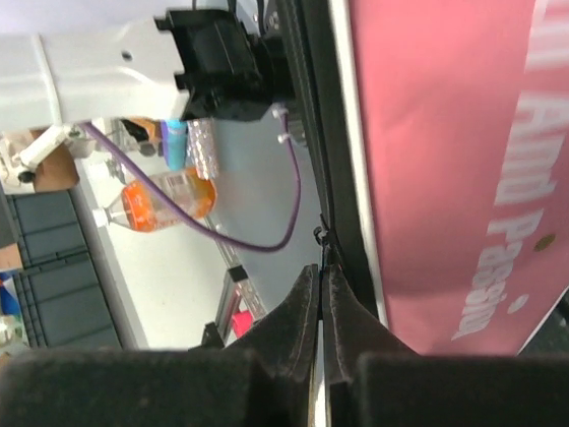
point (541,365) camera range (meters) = 0.03
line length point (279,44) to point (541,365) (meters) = 0.40
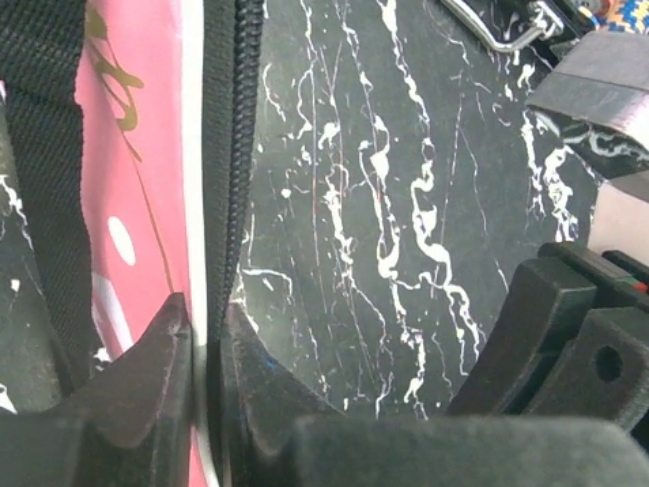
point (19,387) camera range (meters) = 0.33
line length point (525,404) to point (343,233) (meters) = 0.28
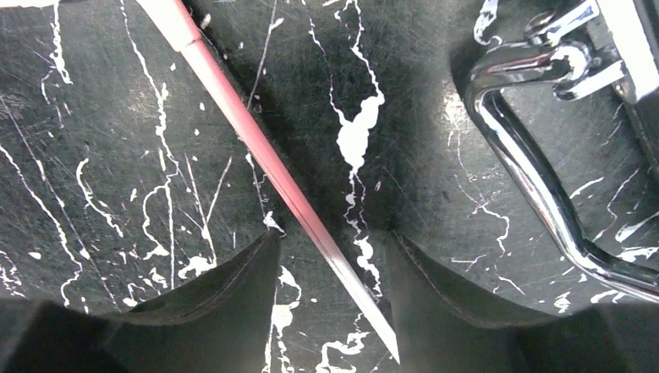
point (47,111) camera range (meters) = 0.13
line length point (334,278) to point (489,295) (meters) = 0.09
